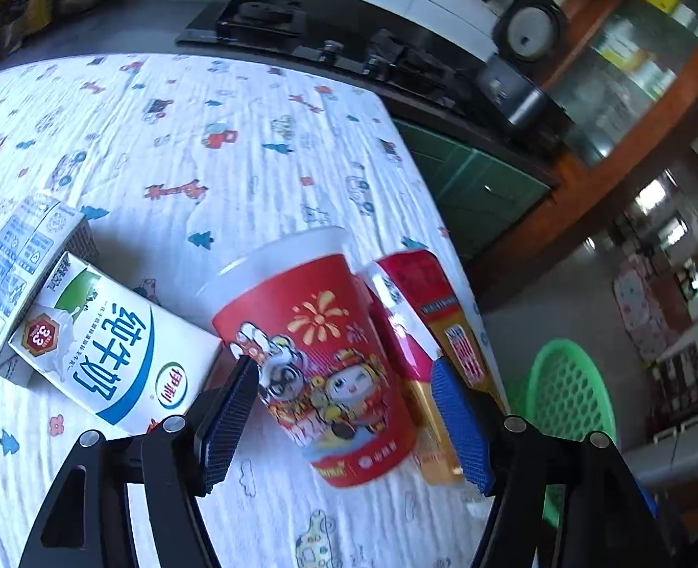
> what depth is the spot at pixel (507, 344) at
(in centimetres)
It's about 148.5 centimetres away.
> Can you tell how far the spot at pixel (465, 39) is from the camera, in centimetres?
That's 84.1 centimetres.
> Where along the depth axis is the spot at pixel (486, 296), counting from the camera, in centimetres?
The camera is 126.1 centimetres from the spot at pixel (486, 296).
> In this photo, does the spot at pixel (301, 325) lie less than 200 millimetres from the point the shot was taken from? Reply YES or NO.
YES
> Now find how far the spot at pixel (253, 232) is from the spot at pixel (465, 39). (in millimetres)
Roughly 1168 millimetres.
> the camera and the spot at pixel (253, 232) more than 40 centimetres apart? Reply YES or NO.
NO
